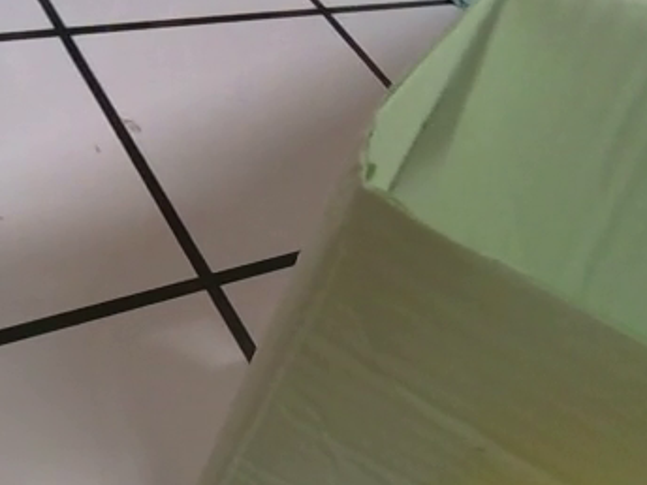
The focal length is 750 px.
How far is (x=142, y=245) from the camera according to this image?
7.00 inches

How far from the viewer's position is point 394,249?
0.066m

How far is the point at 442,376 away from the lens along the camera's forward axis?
7.3 cm

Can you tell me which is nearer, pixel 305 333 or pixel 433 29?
pixel 305 333

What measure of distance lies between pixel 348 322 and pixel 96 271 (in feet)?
0.358

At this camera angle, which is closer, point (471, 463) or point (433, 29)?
point (471, 463)

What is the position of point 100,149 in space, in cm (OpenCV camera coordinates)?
(-5.9, -2.5, 19.5)

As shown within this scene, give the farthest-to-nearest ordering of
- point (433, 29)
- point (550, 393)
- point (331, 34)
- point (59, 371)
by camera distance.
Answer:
point (433, 29) > point (331, 34) > point (59, 371) > point (550, 393)

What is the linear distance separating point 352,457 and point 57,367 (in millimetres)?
86

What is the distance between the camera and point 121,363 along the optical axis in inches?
6.06

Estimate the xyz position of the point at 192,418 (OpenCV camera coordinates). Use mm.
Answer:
(-27, 37, 151)

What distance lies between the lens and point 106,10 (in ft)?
0.776

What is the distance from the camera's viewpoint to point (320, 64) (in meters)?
0.256

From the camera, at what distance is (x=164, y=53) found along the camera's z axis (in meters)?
0.232

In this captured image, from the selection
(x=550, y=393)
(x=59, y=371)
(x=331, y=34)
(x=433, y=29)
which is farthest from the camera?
(x=433, y=29)

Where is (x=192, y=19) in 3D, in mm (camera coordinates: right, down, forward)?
(-44, -74, 249)

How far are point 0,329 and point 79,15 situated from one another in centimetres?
12.1

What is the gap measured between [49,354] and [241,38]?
13.9 centimetres

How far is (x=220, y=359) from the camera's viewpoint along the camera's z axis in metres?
0.164

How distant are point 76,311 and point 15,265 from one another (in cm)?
1.8

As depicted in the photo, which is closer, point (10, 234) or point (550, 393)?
point (550, 393)

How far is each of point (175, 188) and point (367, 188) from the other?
0.450ft

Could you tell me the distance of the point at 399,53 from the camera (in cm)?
27.7
